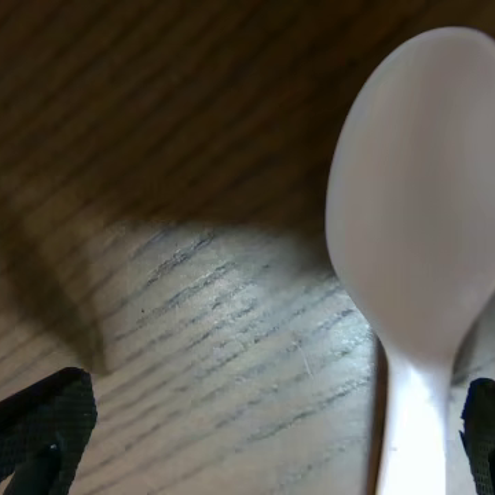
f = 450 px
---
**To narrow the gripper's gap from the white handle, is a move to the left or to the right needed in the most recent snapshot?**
right

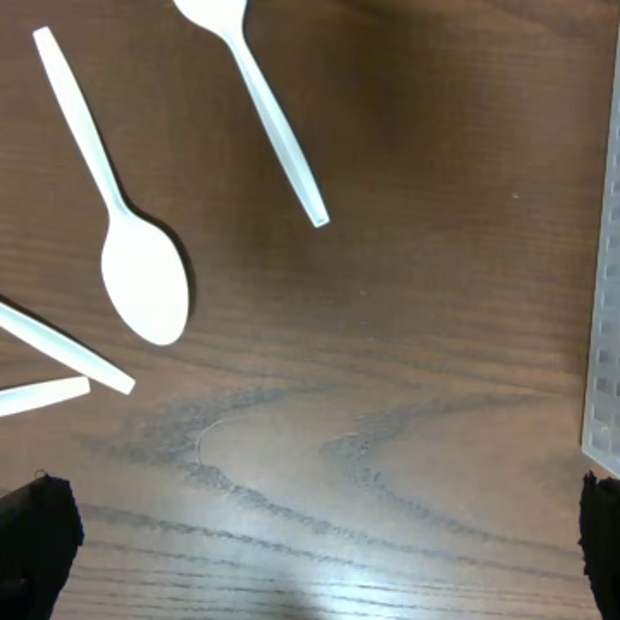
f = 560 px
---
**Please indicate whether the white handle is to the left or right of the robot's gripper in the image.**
left

